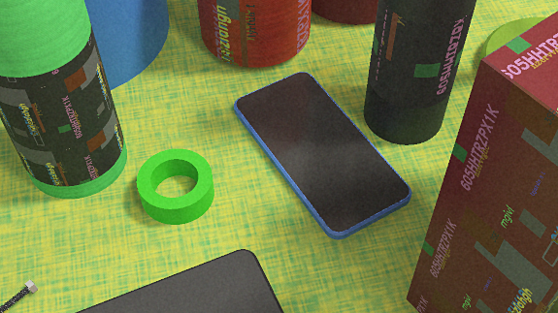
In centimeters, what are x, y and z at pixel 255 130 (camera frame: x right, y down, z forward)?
(-1.7, -1.9, 51.0)

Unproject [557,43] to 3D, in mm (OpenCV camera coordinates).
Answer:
(110, -45, 276)

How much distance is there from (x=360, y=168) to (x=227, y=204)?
0.096 metres

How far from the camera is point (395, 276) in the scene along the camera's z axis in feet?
1.460

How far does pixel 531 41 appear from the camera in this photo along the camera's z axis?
0.276 meters

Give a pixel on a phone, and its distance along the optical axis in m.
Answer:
(322, 155), 0.495 m

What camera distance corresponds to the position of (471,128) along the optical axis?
0.297 metres

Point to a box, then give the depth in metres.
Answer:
(555, 174), 0.269 metres

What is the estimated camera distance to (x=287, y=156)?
495 mm

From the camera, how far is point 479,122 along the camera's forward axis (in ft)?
0.954

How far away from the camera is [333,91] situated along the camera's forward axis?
54.4 centimetres

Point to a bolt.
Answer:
(15, 298)

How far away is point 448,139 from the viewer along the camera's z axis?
51.5 centimetres

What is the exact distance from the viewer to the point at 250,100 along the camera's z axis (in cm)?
52.8
